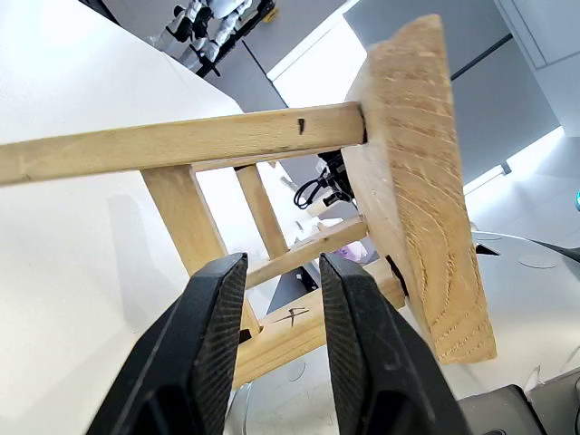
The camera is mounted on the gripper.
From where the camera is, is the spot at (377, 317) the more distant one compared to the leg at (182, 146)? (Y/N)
N
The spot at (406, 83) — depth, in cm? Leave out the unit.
9.4
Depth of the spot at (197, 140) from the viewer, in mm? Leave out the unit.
110
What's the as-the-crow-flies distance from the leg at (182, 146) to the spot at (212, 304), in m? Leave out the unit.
0.072
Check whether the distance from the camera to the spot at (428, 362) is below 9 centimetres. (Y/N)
Y
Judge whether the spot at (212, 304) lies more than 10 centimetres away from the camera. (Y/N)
N
